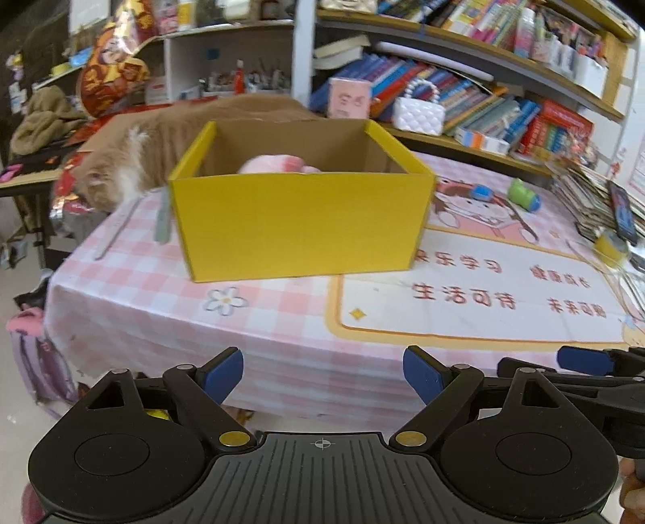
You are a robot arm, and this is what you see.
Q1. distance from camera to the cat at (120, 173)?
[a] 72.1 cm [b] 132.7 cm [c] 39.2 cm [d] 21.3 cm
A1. [c]

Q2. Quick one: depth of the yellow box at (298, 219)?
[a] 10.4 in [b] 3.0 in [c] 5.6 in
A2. [a]

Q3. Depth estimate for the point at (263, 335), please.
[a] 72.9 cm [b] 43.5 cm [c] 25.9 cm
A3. [c]

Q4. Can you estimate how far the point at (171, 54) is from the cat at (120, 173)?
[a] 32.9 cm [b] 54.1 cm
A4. [b]

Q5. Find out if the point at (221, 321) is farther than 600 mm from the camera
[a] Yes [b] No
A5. [b]

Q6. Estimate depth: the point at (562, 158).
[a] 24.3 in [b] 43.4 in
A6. [a]

